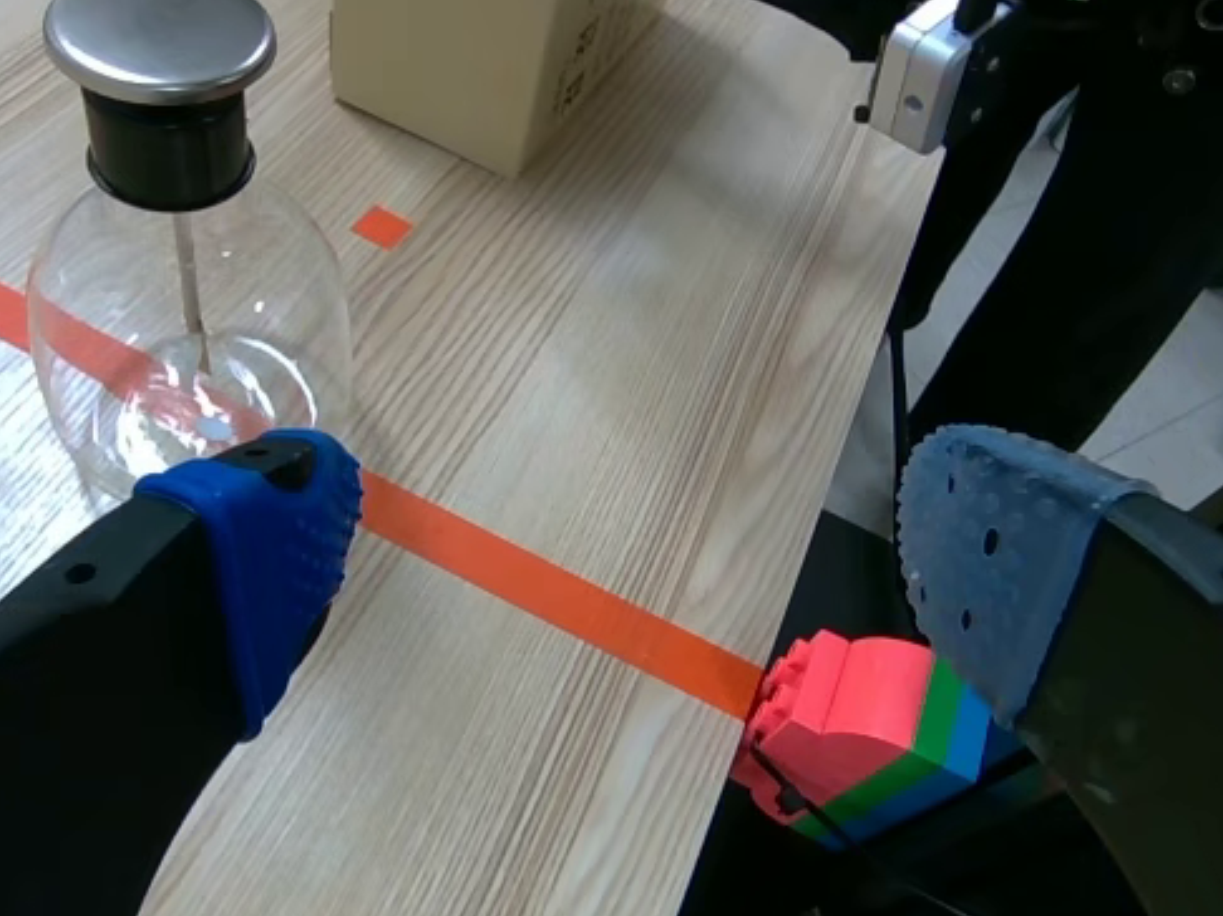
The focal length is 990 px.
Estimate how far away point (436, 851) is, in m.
0.276
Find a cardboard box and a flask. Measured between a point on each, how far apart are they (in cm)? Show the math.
Cardboard box: at (484, 16), depth ≈ 38.6 cm
Flask: at (187, 310), depth ≈ 26.3 cm
Gap in the image plane ≈ 14.9 cm
Depth gap = 38.6 - 26.3 = 12.3 cm
Straight-line distance = √(gap in the image plane² + depth gap²) = √(14.9² + 12.3²) = 19.3 cm
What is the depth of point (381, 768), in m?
0.286
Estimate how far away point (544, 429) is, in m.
0.366
